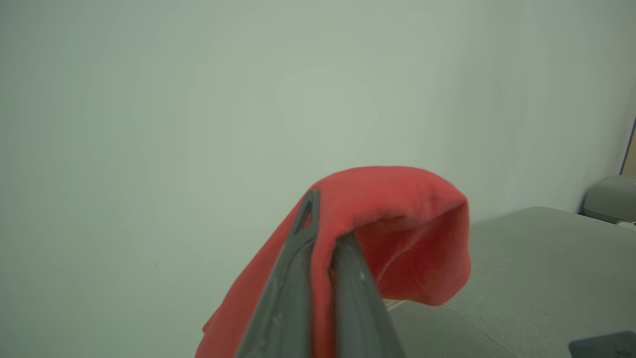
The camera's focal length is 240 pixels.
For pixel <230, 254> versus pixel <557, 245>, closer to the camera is pixel <230, 254>.
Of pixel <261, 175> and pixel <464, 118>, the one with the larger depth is pixel <464, 118>.
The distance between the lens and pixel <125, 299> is 0.448 m.
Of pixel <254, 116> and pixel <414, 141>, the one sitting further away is pixel <414, 141>.
